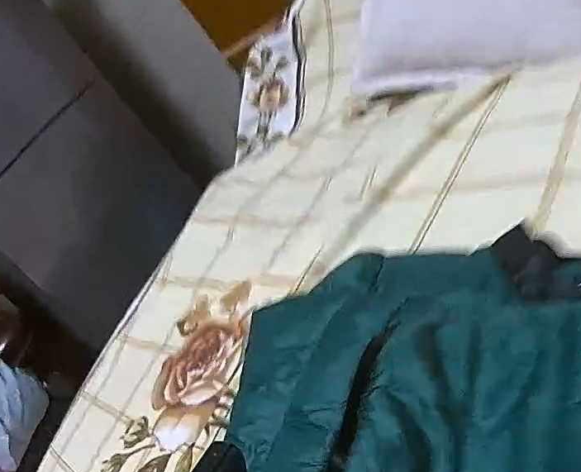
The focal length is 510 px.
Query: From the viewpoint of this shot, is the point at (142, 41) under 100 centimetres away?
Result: nope
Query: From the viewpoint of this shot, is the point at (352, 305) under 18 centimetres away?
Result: nope
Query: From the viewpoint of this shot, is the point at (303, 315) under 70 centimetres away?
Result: yep
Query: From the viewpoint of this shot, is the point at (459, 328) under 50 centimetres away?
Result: yep
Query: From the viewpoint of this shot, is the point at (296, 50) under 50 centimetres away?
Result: nope
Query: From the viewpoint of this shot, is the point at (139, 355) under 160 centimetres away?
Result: yep
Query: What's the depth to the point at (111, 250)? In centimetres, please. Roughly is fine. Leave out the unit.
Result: 134
